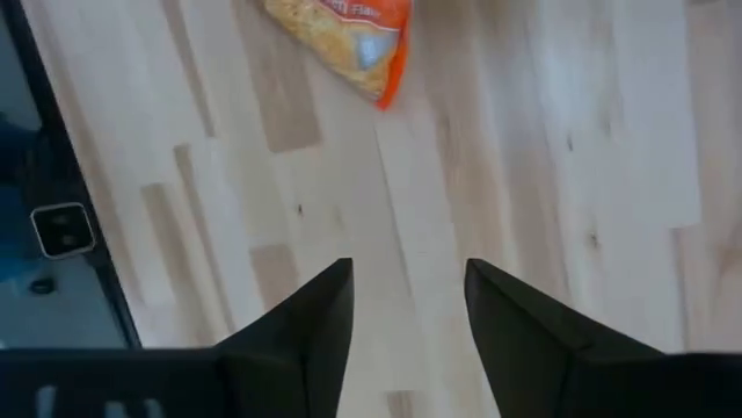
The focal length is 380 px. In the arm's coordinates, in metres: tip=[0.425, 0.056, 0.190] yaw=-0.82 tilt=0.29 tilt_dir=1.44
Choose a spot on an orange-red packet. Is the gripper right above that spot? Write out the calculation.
Orange-red packet: at (351, 29)
Going straight down, the gripper lands at: (436, 203)
Offset right in the picture ≈ -0.061 m
Offset up in the picture ≈ 0.124 m
Picture right, in the arm's axes = (cos(yaw), sin(yaw)) = (cos(-0.82), sin(-0.82)) = (0.682, -0.731)
Picture up, in the arm's axes = (-sin(yaw), cos(yaw)) = (0.731, 0.682)
Move = offset right × picture right + offset up × picture up = -0.061 × (0.682, -0.731) + 0.124 × (0.731, 0.682) = (0.049, 0.129) m
New position = tip + move = (0.425, 0.056) + (0.049, 0.129) = (0.474, 0.185) m
Length of the move = √(0.049² + 0.129²) = 0.138 m
Lined up (within 0.02 m)? 0.138 ≥ 0.02, so no
